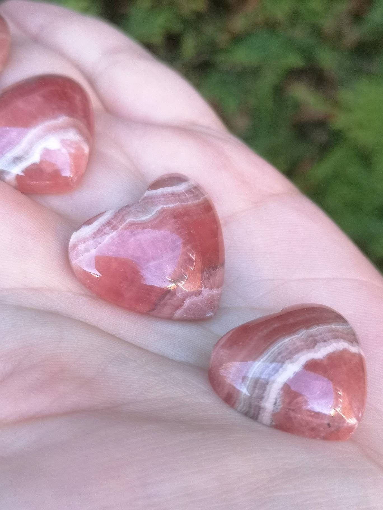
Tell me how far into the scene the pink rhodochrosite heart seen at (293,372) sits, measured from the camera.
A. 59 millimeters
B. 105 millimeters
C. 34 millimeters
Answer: B. 105 millimeters
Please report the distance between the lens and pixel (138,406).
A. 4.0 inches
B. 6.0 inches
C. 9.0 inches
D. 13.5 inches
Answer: A. 4.0 inches
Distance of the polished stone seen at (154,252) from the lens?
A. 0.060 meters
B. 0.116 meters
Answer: B. 0.116 meters
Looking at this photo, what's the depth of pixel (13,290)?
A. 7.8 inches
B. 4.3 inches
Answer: B. 4.3 inches
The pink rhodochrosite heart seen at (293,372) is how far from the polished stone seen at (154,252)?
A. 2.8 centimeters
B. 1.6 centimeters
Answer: A. 2.8 centimeters
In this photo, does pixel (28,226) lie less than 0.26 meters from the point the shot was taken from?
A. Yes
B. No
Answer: A. Yes
